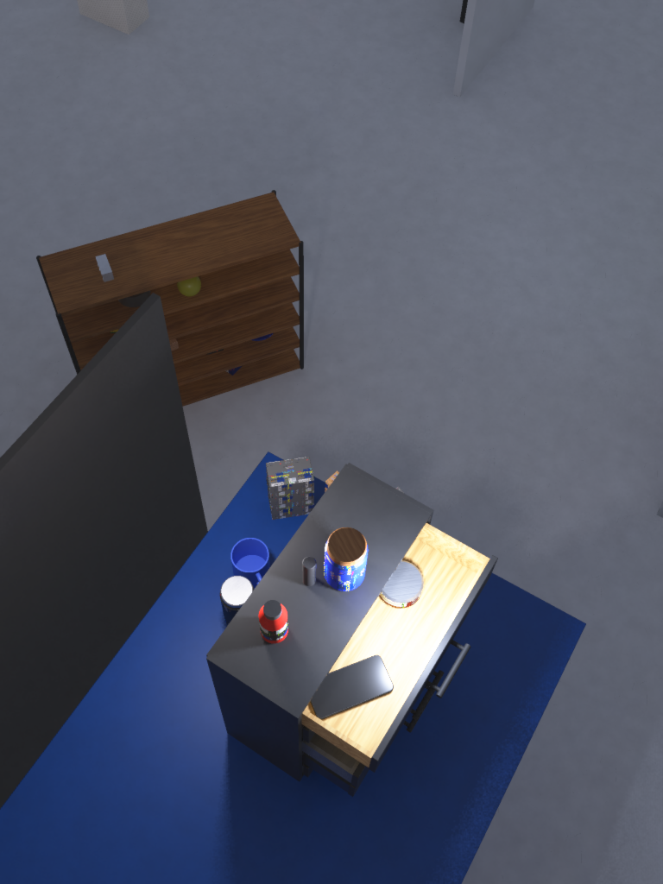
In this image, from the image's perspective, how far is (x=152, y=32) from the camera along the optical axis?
14.924ft

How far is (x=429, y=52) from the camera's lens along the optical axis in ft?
14.83

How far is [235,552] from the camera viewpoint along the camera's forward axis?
2.14 meters

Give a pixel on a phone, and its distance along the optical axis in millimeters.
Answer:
(351, 686), 1637 millimeters

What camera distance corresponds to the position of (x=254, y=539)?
7.004ft

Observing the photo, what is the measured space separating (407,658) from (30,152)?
10.750 feet

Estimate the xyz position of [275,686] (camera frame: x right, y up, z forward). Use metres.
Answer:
(-0.092, -0.407, 1.547)

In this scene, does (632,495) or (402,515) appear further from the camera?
(632,495)

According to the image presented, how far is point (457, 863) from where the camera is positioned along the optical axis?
1.87 meters

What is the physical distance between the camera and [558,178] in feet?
13.41

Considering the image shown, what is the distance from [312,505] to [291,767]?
24.35 inches

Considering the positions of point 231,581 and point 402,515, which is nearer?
point 402,515

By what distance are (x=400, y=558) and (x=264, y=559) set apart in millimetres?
603

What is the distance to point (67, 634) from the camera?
8.182 feet

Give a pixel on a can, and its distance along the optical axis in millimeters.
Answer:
(403,586), 1709 millimeters

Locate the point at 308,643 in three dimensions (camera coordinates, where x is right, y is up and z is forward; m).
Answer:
(-0.039, -0.343, 1.587)

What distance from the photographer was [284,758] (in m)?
1.84

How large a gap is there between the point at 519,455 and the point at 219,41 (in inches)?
102.93

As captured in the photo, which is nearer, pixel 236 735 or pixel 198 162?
pixel 236 735
